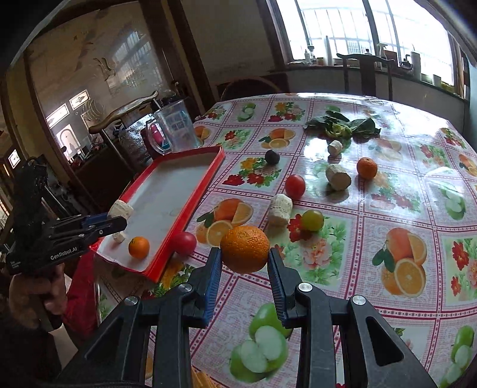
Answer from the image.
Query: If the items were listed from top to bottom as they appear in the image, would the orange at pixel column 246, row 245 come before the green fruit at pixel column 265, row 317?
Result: yes
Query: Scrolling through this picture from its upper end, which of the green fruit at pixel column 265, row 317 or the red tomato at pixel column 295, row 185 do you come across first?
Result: the red tomato
